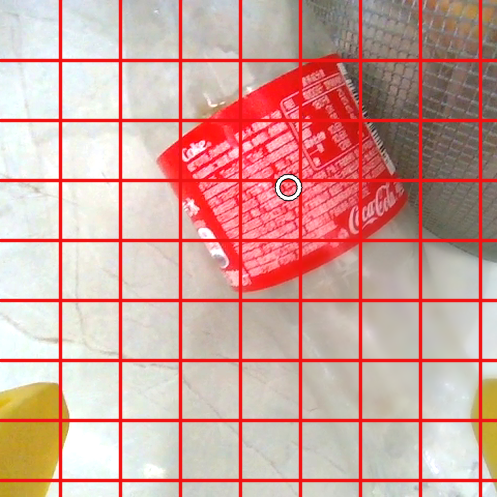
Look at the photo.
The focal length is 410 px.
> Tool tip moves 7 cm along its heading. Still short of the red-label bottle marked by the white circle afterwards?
no
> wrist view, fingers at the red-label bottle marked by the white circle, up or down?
up
